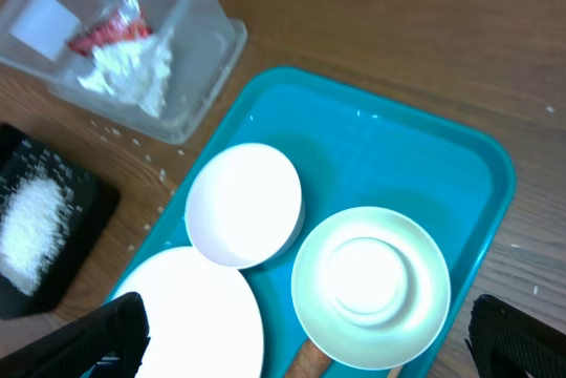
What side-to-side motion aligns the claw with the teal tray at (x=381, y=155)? Right by 7.2 cm.
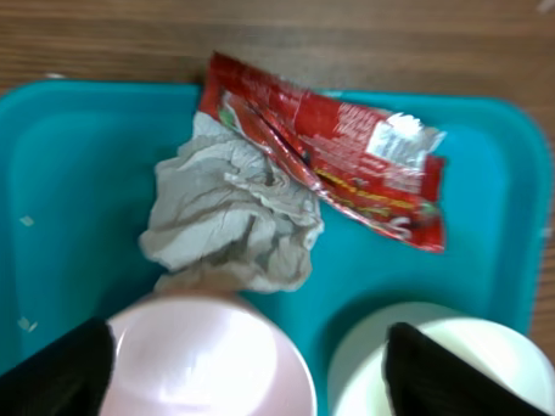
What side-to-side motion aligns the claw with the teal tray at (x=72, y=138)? Left by 9.1 cm.
